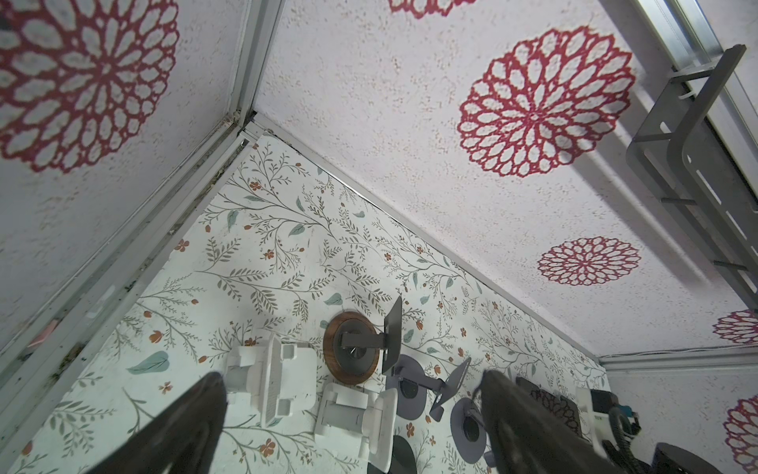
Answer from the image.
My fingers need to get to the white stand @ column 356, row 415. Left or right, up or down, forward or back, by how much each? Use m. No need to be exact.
right: 0.00, down: 0.20 and forward: 0.11
